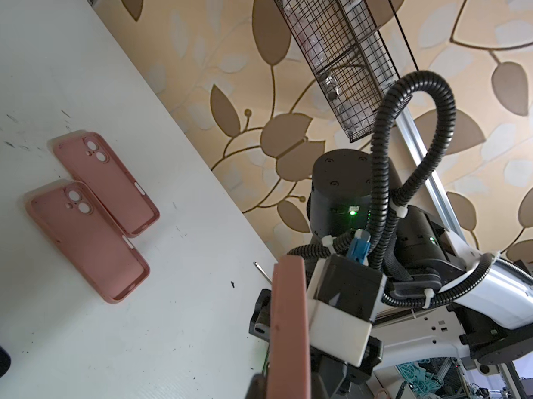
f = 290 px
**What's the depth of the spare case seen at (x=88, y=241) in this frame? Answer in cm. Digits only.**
36.5

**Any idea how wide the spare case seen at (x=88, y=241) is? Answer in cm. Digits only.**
7.4

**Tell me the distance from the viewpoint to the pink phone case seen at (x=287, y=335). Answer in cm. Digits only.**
8.0

